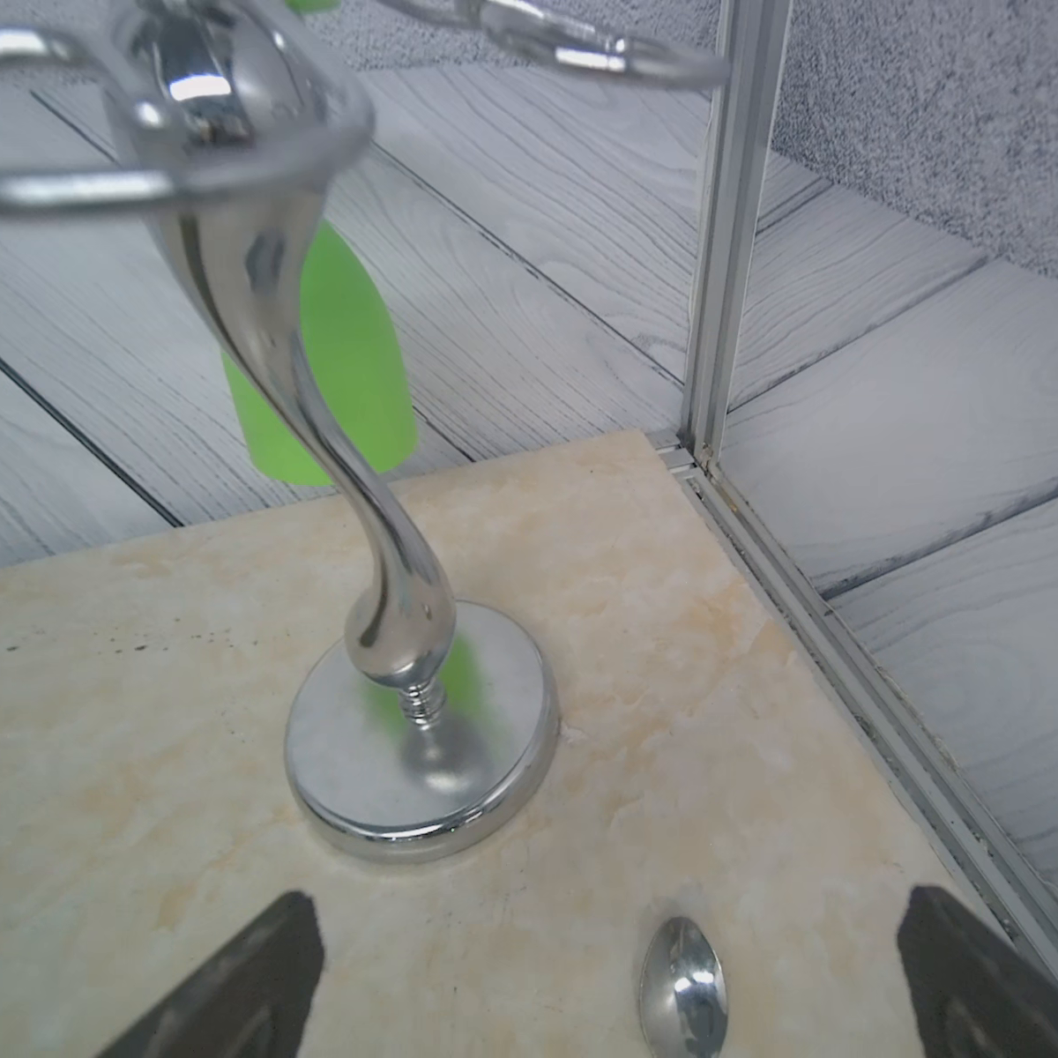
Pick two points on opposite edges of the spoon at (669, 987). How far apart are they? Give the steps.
Real span ~ 3.6 cm
Edge pixels: (639, 987), (726, 987)
Span in the image = 726 - 639 = 87 px
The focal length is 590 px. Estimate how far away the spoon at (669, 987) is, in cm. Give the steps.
Distance = focal length * real span / span in the image = 590 * 3.6 / 87 = 24.4 cm
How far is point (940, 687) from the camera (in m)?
0.365
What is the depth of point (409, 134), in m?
0.357
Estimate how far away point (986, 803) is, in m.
0.330
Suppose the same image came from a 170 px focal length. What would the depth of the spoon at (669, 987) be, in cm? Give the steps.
Distance = focal length * real span / span in the image = 170 * 3.6 / 87 = 7.0 cm
